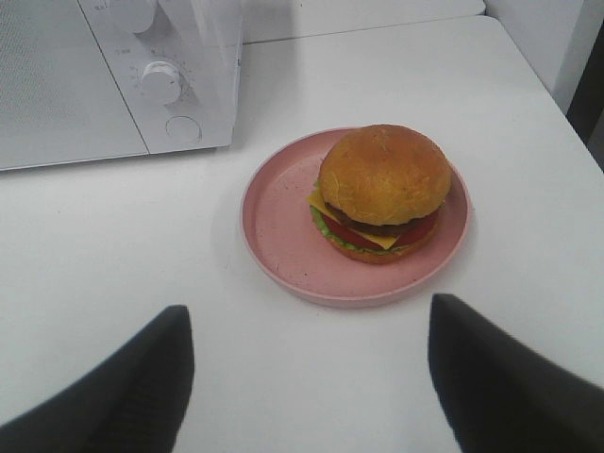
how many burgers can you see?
one

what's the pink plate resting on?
the white surface

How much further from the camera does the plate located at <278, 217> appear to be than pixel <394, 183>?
0.103 m

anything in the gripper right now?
no, it's empty

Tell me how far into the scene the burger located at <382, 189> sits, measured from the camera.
0.358 m

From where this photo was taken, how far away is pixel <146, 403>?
0.089 m

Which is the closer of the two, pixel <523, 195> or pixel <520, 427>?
Pixel <520, 427>

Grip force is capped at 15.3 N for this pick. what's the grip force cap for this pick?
15.3 N

